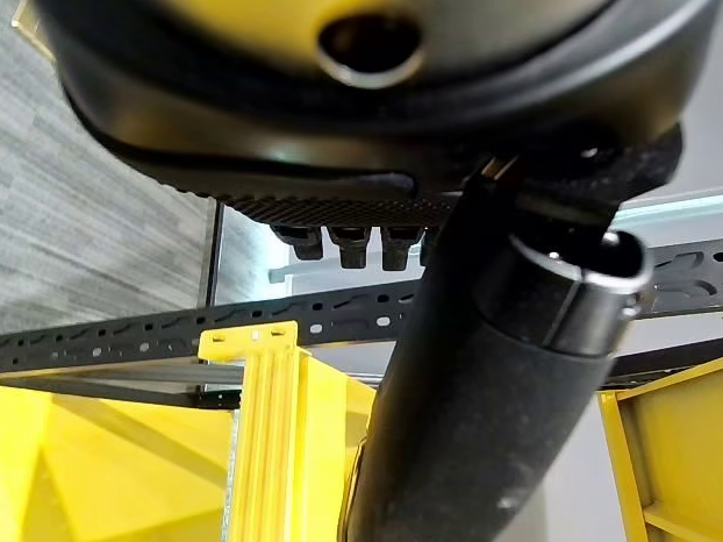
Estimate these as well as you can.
- the spot at 516,437 depth estimate: 2.9 in.
- nearer item, the spot at 621,240 vs the spot at 11,190: The spot at 621,240.
- farther one between the spot at 278,532 and the spot at 427,444: The spot at 278,532.
- the spot at 396,484 distance from lens: 3.5 in.
- the spot at 42,69 camera range: 28.7 in.
